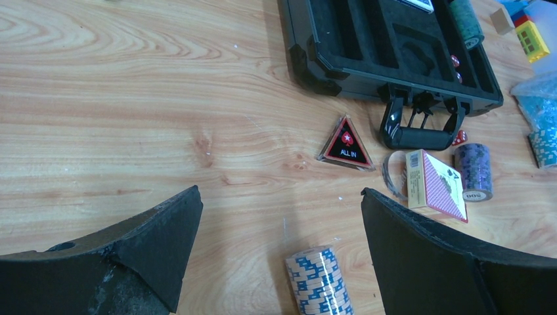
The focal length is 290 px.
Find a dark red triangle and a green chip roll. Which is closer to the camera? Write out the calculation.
Dark red triangle: pixel (343, 152), depth ≈ 29.4 cm
Green chip roll: pixel (469, 26), depth ≈ 41.3 cm
Compare the depths: 29.4 < 41.3
Answer: dark red triangle
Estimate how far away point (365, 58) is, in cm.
28.6
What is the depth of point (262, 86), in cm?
28.2
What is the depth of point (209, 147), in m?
0.236
